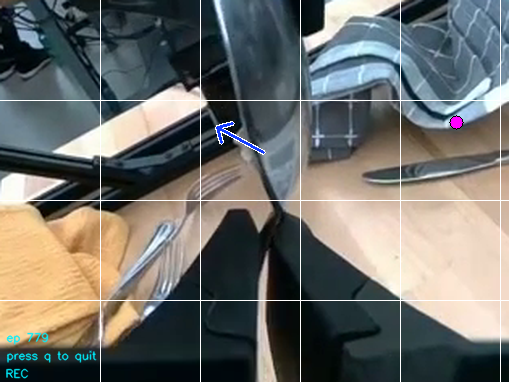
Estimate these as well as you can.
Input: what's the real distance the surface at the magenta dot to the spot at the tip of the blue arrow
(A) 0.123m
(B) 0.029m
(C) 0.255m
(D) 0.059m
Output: C
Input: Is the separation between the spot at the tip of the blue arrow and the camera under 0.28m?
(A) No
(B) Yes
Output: A
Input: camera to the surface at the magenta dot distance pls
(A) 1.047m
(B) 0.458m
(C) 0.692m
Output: B
